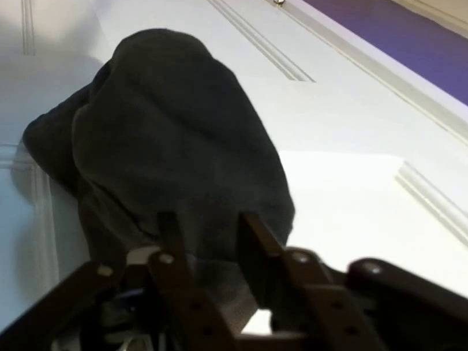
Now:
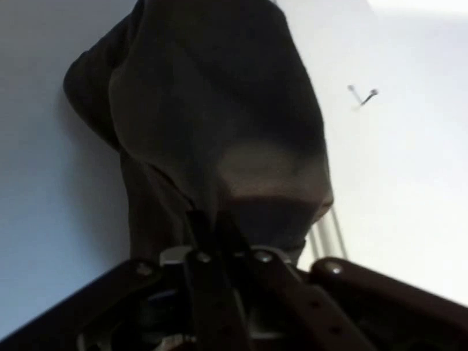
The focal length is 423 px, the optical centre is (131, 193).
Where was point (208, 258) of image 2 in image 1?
on the gripper
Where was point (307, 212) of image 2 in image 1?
moved
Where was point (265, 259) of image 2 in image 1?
on the gripper
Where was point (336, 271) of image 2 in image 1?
on the gripper
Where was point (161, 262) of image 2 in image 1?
on the gripper
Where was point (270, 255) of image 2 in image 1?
on the gripper
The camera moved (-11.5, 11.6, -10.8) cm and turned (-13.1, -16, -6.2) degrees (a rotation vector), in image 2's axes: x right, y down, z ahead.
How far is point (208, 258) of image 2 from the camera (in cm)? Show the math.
In image 1: it moves with the camera, so can't triangulate
Depth by eye ≈ 12.7 cm
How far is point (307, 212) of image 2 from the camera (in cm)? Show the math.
In image 1: it moved, so can't triangulate
Depth by eye ≈ 16.0 cm
